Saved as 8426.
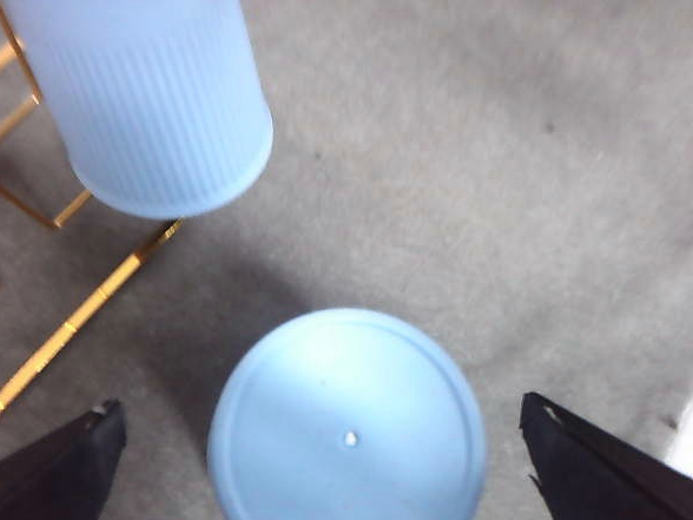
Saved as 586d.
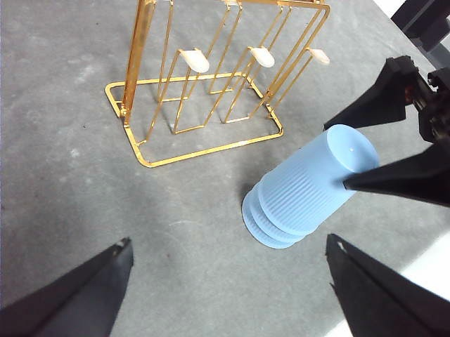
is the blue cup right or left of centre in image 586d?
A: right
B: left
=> A
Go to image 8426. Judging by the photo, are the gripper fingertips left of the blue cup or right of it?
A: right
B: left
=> A
